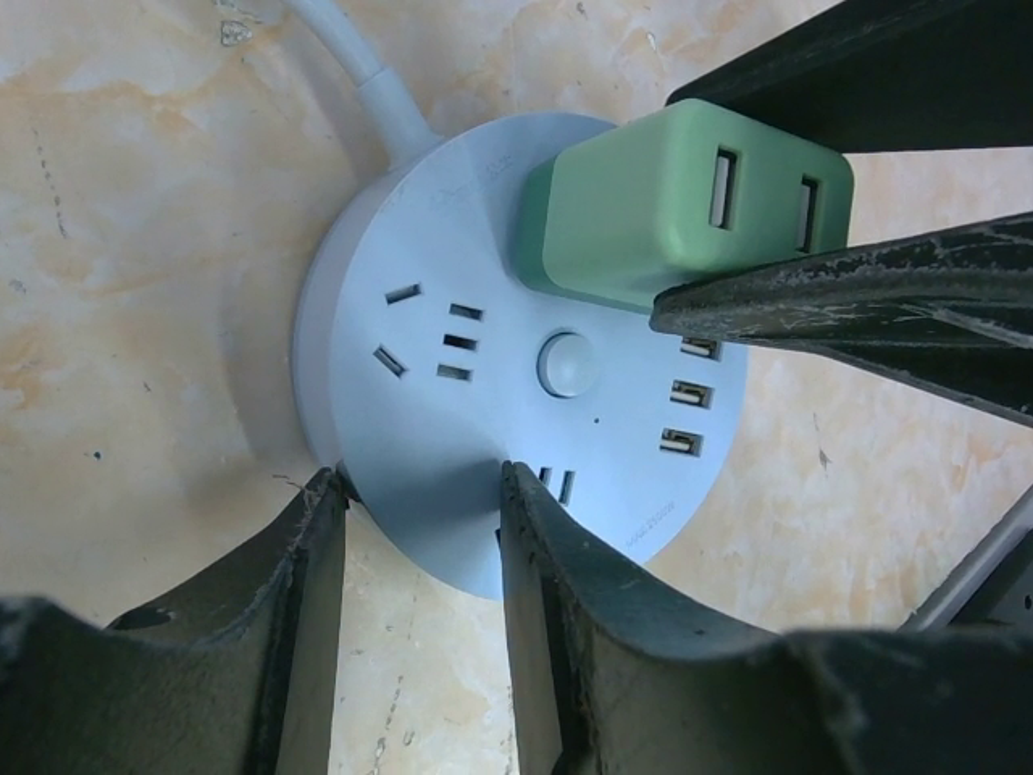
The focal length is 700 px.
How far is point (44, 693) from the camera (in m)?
0.033
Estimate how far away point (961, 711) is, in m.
0.031
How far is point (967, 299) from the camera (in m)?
0.084
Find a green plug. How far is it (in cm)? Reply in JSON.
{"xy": [698, 194], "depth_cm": 10.4}
